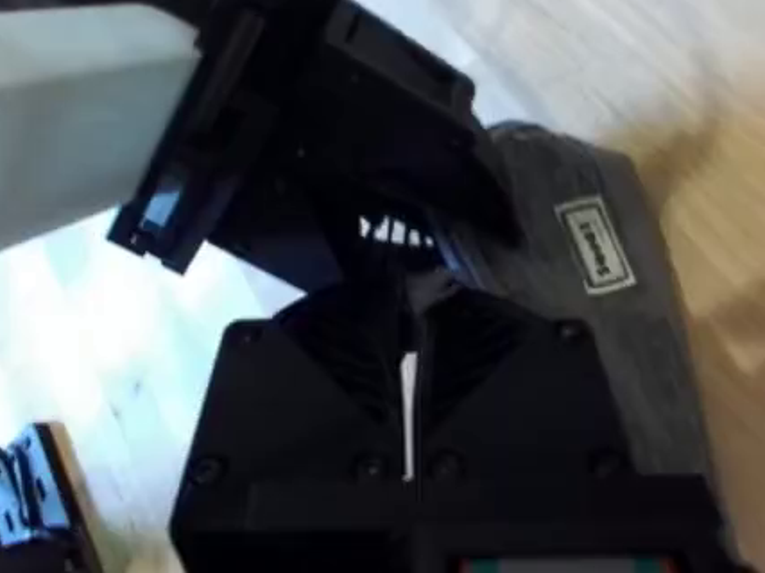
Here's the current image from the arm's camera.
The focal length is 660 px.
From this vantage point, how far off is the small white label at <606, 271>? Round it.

That's 0.24 m.

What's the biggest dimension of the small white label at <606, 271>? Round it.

close to 0.04 m

